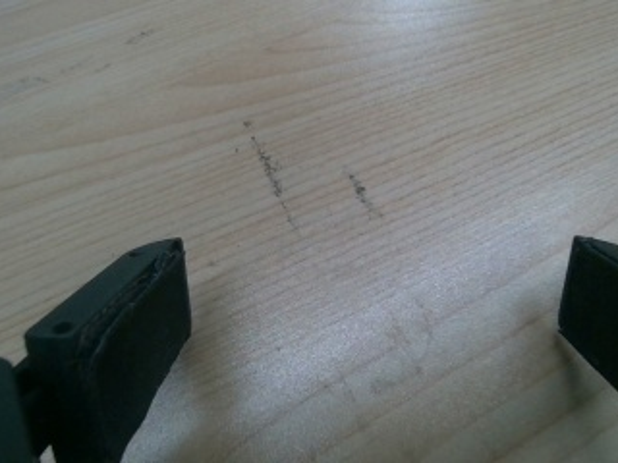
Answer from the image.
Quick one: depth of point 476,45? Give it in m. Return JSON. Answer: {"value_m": 0.139}
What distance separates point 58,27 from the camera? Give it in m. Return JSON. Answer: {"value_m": 0.159}
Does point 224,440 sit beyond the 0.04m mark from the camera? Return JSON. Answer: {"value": true}
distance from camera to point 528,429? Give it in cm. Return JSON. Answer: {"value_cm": 8.9}
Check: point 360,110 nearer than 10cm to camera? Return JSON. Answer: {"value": false}
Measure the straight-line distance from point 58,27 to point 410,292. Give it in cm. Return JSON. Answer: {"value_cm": 15.9}
